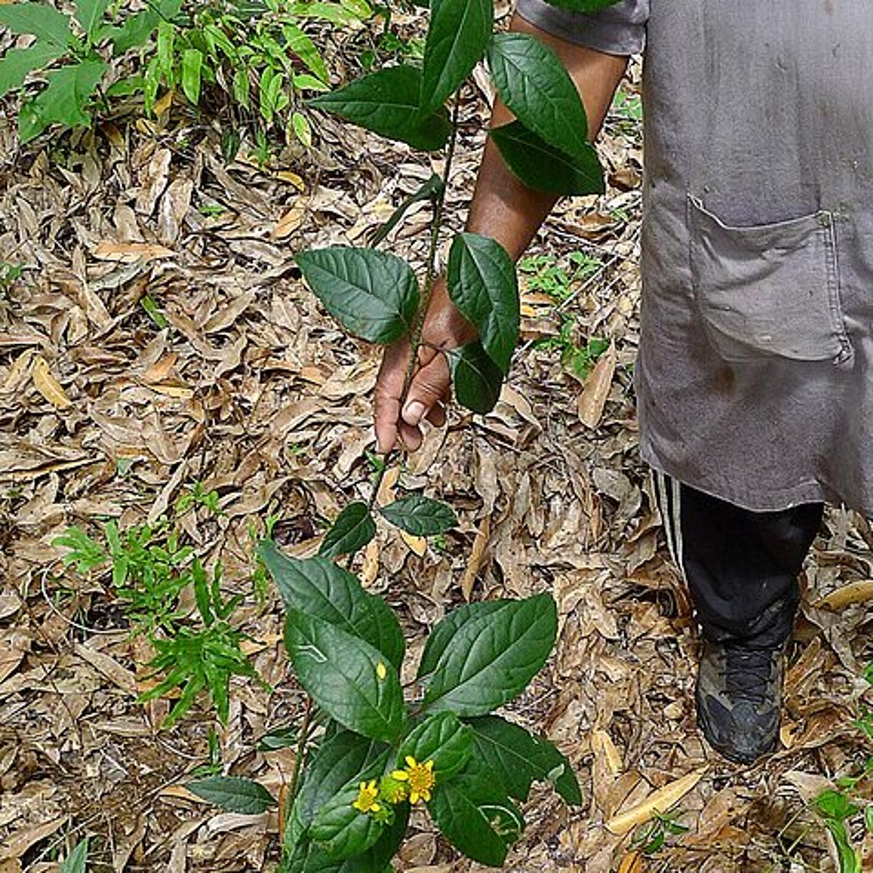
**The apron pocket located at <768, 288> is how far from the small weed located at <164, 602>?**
100.8 centimetres

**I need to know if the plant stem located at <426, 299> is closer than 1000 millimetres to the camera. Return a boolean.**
false

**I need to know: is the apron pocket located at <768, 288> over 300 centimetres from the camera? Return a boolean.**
false

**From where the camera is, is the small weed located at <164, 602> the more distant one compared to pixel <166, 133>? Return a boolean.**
false

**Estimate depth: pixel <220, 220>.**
325.0 centimetres

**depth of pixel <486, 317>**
175.7 centimetres

